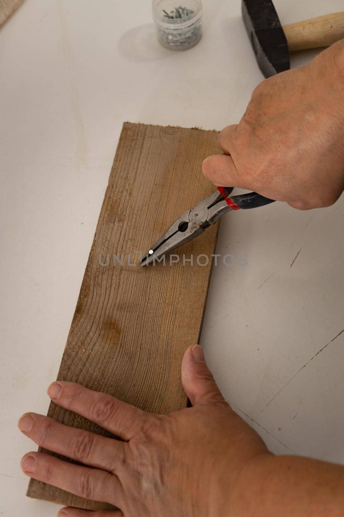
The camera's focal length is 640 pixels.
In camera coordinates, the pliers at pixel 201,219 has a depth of 0.550 m.
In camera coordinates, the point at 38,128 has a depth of 0.708 m.
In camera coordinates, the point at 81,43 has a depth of 0.764 m.
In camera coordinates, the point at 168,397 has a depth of 0.532 m.
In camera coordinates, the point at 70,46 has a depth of 0.763 m.
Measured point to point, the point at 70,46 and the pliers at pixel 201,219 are 0.338 m apart.
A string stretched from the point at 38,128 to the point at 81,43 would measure 0.131 m.
